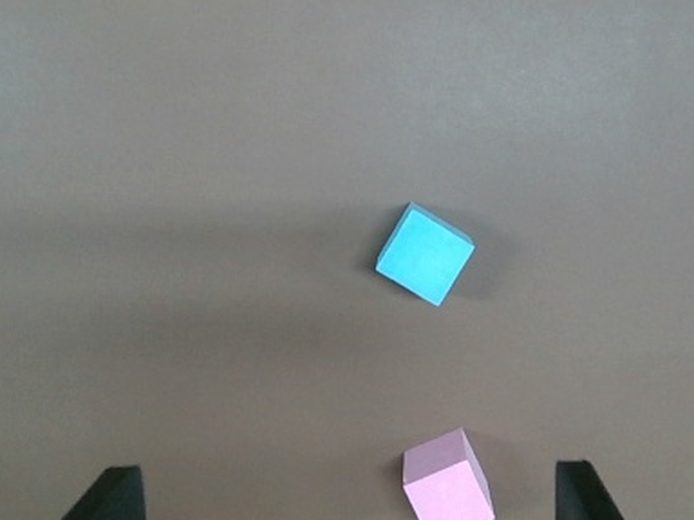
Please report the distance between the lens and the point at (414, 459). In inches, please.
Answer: 25 in.
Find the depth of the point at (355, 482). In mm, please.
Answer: 669 mm.
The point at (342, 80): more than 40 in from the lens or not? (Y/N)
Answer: N.
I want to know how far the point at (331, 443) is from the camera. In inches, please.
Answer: 26 in.
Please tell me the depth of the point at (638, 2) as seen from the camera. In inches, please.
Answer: 22 in.
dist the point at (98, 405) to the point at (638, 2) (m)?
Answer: 0.60 m.
